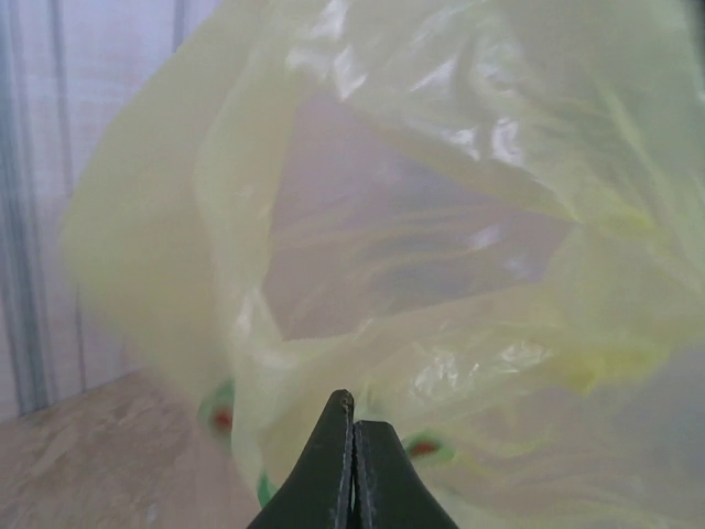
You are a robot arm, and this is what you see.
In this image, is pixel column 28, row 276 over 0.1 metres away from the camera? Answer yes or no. yes
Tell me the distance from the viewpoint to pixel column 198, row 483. roughly 0.365 metres
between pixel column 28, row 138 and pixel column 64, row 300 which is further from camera pixel column 64, row 300
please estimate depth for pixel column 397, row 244 roughly 0.295 metres
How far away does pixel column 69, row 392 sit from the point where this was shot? roughly 0.412 metres
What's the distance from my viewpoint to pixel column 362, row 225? roughly 0.293 metres
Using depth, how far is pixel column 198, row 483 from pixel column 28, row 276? roughly 0.222 metres
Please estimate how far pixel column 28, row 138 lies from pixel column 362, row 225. roughly 0.248 metres
